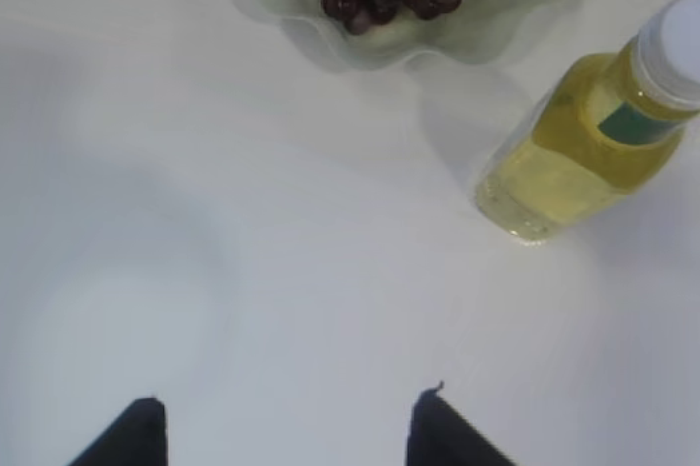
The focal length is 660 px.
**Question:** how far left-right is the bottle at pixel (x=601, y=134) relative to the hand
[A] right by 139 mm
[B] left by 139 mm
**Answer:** [A] right by 139 mm

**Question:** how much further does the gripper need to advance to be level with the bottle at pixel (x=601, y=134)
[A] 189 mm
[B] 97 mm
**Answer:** [A] 189 mm

